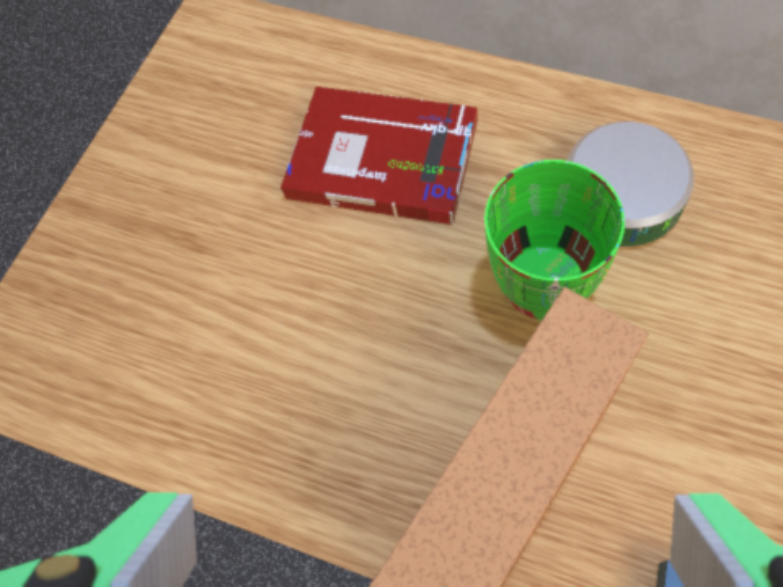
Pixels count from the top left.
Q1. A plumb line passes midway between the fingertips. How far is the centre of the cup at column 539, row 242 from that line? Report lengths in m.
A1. 0.20

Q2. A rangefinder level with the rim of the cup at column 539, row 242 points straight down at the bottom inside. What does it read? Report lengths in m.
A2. 0.09

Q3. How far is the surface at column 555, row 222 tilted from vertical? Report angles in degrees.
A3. 11

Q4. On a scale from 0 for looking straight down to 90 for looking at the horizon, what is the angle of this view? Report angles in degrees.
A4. 25

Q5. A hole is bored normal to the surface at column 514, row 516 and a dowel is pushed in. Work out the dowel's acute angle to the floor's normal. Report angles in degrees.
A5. 0

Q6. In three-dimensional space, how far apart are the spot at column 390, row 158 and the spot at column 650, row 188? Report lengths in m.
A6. 0.18

